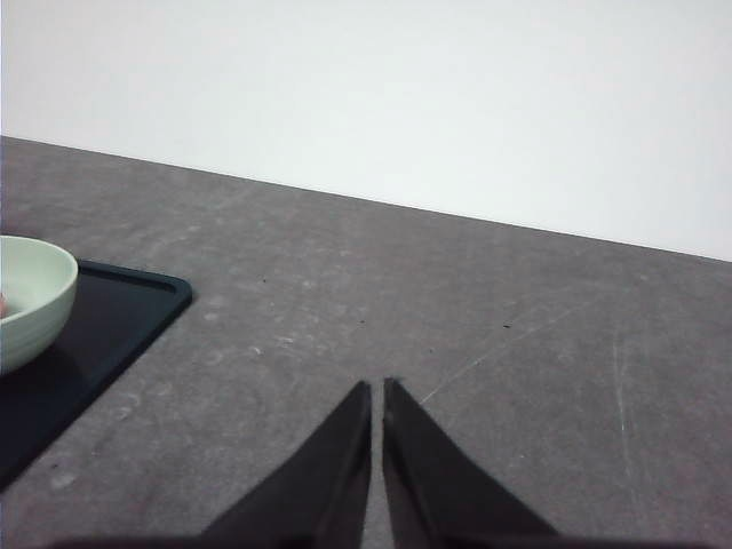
the tray distance from viewpoint (centimeters): 39.8
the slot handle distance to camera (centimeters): no slot handle in view
depth at pixel (302, 276) (centimeters): 50.2
3D distance between pixel (159, 471) and pixel (609, 105) (centimeters): 64.2
